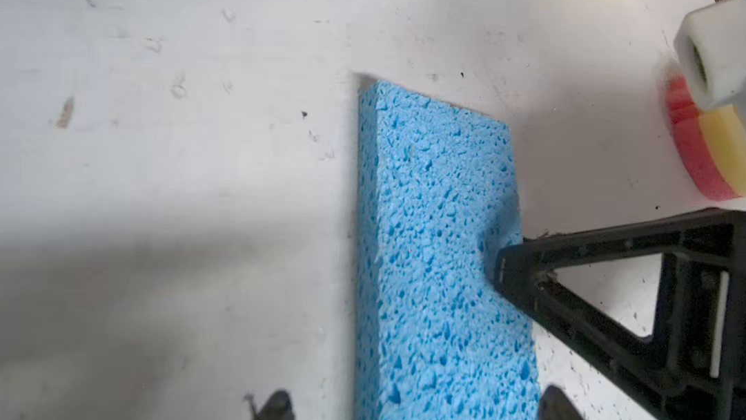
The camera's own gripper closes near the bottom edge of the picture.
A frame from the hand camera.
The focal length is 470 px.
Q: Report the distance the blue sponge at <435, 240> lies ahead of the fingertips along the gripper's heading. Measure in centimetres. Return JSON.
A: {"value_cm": 7.3}
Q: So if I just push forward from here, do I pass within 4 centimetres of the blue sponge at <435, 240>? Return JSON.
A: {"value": true}
